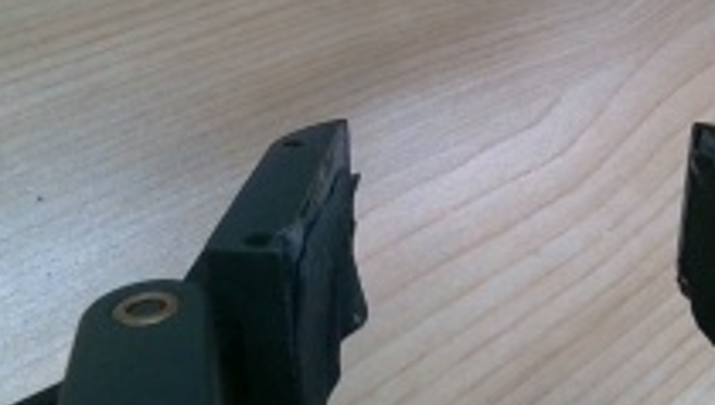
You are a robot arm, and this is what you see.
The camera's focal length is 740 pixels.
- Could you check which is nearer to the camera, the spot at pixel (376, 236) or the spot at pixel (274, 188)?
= spot at pixel (274, 188)
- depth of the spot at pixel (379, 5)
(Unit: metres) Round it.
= 0.18
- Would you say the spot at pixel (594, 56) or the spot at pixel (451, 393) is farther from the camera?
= spot at pixel (594, 56)
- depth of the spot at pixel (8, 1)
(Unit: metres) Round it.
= 0.16
